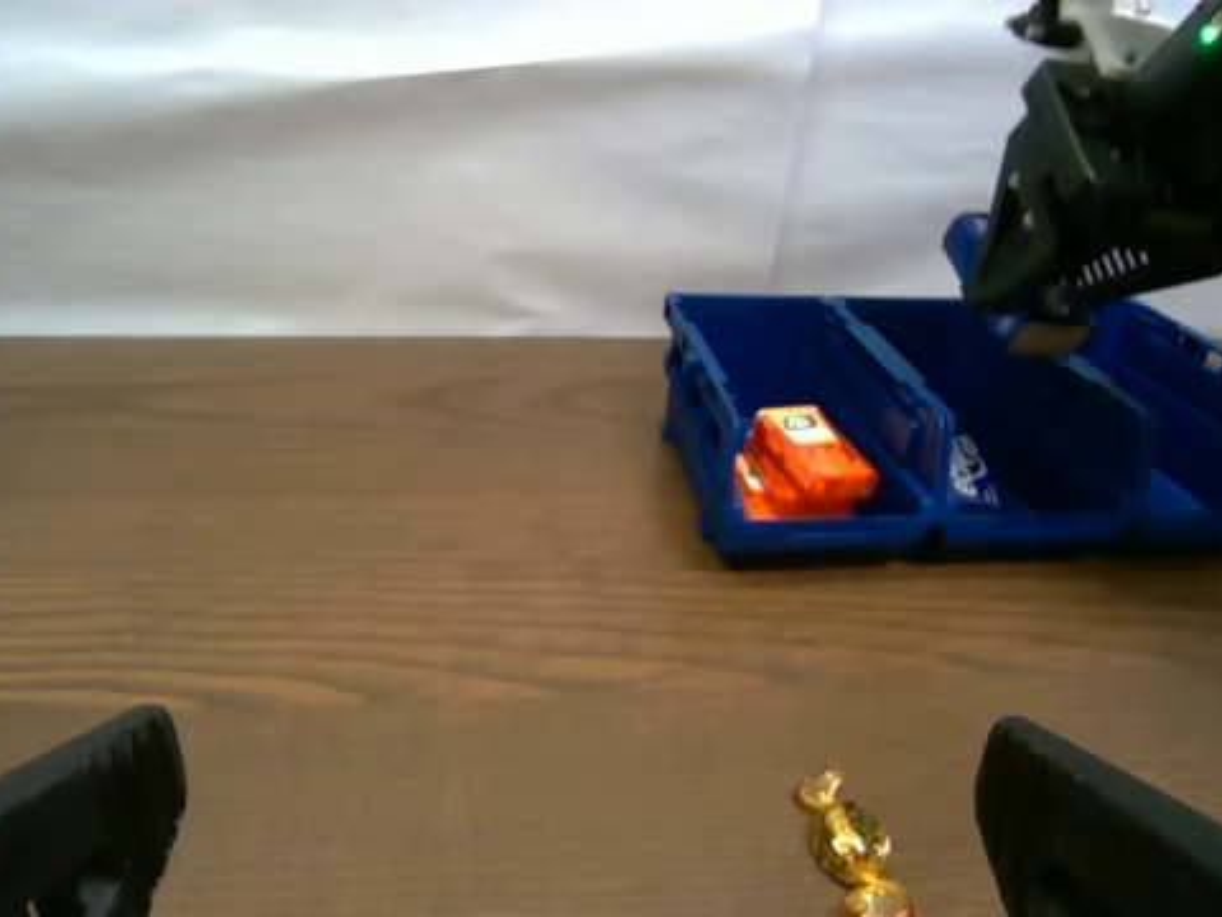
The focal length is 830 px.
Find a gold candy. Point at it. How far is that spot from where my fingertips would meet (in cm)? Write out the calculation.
Where the fingertips would meet: pixel (564, 766), depth ~ 9.6 cm
Gold candy: pixel (849, 841), depth ~ 26.1 cm
Ahead = object depth - fingertip depth = 26.1 - 9.6 = 16.5 cm
Right of the fingertips ~ 9.1 cm
Down from the fingertips ~ 8.6 cm
Total distance = sqrt(ahead**2 + right**2 + down**2) = sqrt(16.5**2 + 9.1**2 + 8.6**2) = 20.7 cm
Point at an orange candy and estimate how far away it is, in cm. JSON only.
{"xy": [803, 480], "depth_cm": 38.8}
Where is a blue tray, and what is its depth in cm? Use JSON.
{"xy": [1121, 429], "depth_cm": 38.2}
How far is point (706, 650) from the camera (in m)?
0.346
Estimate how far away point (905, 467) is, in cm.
38.9
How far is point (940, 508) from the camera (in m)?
0.369
